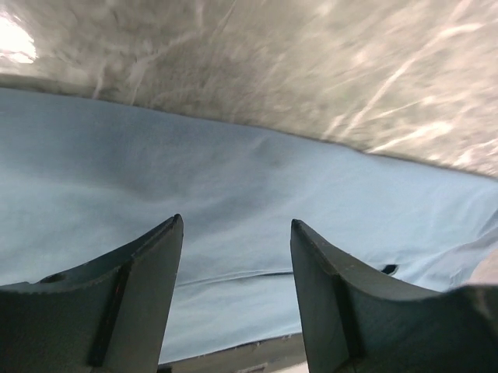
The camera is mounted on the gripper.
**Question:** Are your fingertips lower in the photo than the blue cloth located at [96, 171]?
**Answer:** Yes.

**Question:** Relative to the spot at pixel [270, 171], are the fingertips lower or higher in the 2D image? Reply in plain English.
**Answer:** The fingertips are lower in the 2D image.

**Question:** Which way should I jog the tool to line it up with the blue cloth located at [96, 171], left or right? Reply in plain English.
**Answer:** Looks like left.

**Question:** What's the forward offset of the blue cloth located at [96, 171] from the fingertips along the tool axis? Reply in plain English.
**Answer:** Around 0.6 inches to go.

